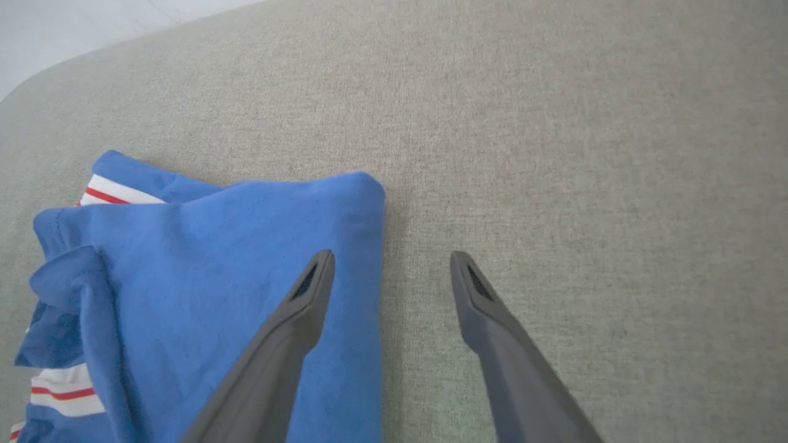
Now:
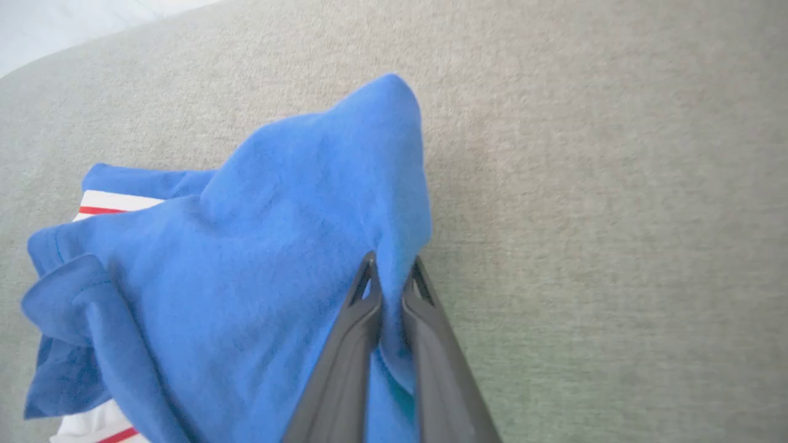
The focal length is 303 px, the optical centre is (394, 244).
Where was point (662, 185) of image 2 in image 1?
[646, 164]
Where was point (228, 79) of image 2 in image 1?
[249, 76]
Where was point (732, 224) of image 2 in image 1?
[710, 197]
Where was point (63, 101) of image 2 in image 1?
[91, 98]
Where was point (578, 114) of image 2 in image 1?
[571, 103]
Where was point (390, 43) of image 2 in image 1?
[400, 44]
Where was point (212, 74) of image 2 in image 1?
[234, 72]
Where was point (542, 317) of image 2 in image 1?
[537, 279]
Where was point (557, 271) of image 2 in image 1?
[551, 239]
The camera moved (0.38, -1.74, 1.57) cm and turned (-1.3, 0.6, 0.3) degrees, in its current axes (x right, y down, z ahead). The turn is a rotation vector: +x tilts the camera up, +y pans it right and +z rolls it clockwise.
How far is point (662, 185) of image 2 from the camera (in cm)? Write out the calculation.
In image 1: (646, 164)
Lens distortion: small
With the camera's turn undone = (646, 164) rotated by (1.3, -0.6, -0.3) degrees = (642, 156)
Shift in y = 156 - 185 = -29 px
Pixels from centre = 156 - 244 = -88 px
Depth = (focal length · move down - pixels from centre · move ahead) / shift = (303 · (-1.74) - (-88) · 1.57) / (-29) = (-527.22 - (-138.16)) / (-29) = -389.06 / (-29) = 13.4 cm
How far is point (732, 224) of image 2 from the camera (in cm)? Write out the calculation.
In image 1: (710, 197)
Lens distortion: too large to triangulate
Estimated depth ≈ 12.1 cm
